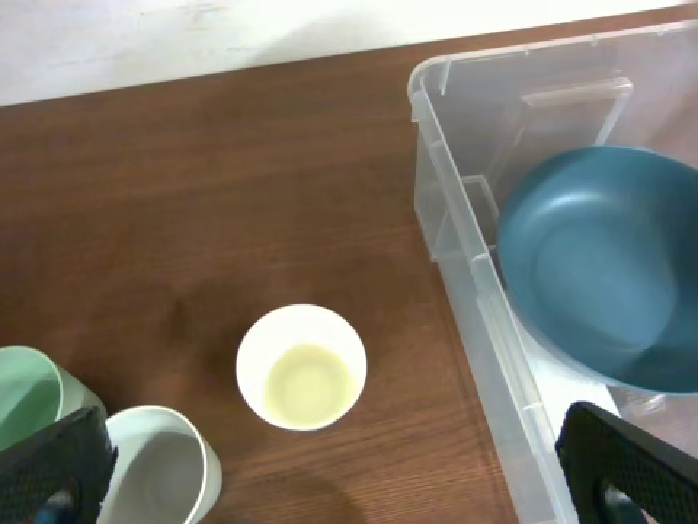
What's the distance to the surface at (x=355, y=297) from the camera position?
39.7 centimetres
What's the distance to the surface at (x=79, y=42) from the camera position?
46.3 centimetres
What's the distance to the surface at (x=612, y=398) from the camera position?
35.6 centimetres
